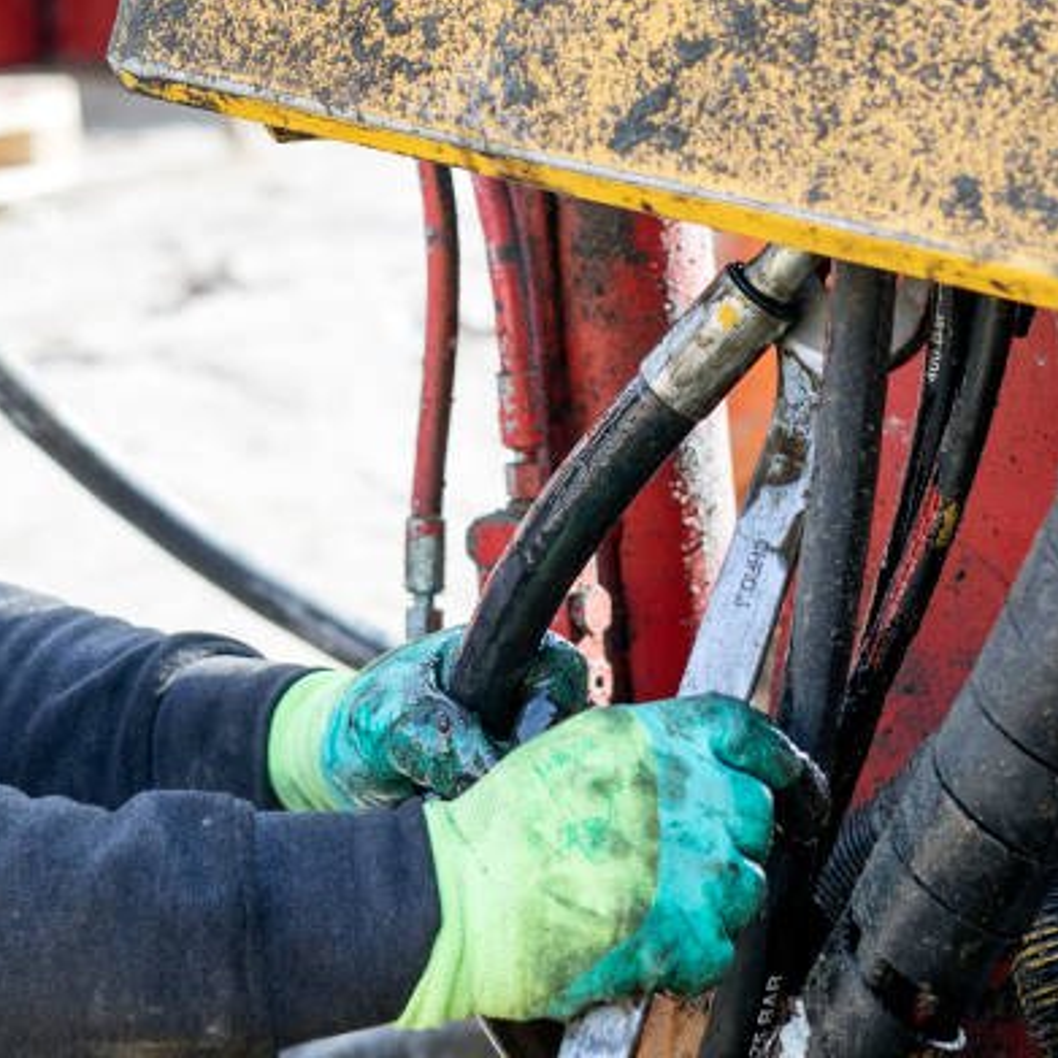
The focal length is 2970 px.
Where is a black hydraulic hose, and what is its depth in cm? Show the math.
Location: (924, 539)
Endpoints: (837, 810), (1005, 307)
Apparent size = sqrt((1005 - 837)^2 + (810 - 307)^2) = 530 px
True size ≈ 24.0 cm
Depth = focal length * true size / apparent size = 2970 * 24.0 / 530 = 134.5 cm
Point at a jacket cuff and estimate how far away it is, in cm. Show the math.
Location: (345, 918)
Endpoints: (323, 1035), (363, 813)
Apparent size = sqrt((363 - 323)^2 + (1035 - 813)^2) = 226 px
True size ≈ 9.8 cm
Depth = focal length * true size / apparent size = 2970 * 9.8 / 226 = 128.8 cm
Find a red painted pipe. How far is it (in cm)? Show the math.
Location: (431, 401)
Endpoints: (420, 634), (447, 169)
Apparent size = sqrt((447 - 420)^2 + (634 - 169)^2) = 466 px
True size ≈ 27.3 cm
Depth = focal length * true size / apparent size = 2970 * 27.3 / 466 = 174.0 cm
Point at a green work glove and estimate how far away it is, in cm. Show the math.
Location: (604, 864)
Endpoints: (399, 1021), (777, 734)
Apparent size = sqrt((777 - 399)^2 + (1021 - 734)^2) = 475 px
True size ≈ 20.9 cm
Depth = focal length * true size / apparent size = 2970 * 20.9 / 475 = 130.7 cm
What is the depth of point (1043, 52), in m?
1.08
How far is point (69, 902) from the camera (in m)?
1.29
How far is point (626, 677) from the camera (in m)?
1.78
